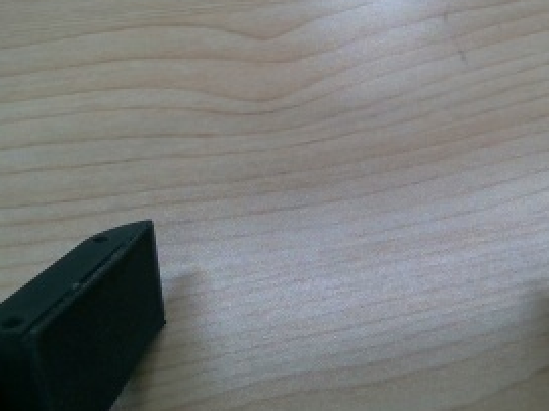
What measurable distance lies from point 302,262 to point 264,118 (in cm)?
4.4

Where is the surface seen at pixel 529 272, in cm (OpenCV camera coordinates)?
(5.9, 1.6, 9.5)

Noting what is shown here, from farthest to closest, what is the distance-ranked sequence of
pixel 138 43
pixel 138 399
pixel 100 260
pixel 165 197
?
pixel 138 43 > pixel 165 197 > pixel 138 399 > pixel 100 260

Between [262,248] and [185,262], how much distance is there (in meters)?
0.02

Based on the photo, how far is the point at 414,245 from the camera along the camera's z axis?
0.10 meters

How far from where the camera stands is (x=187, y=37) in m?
0.14

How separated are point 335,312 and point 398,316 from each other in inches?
0.55

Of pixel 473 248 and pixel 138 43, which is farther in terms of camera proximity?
pixel 138 43

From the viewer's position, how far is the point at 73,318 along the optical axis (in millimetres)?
64

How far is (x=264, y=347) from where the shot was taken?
0.10m

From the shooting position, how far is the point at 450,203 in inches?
4.16

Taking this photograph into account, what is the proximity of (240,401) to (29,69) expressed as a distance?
0.12 m

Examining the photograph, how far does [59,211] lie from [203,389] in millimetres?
58

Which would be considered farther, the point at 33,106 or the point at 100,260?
the point at 33,106

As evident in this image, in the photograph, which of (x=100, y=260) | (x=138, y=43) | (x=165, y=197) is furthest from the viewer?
(x=138, y=43)

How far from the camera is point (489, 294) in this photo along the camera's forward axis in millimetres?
94

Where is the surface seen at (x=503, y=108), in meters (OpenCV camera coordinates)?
(0.064, -0.027, 0.117)

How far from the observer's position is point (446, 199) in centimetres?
10.6

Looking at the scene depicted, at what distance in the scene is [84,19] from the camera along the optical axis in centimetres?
14.9

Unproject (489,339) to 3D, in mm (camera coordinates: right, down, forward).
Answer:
(47, 29, 90)

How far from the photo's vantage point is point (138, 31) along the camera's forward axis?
0.473 ft

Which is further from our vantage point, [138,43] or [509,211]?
[138,43]

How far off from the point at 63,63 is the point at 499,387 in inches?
5.77
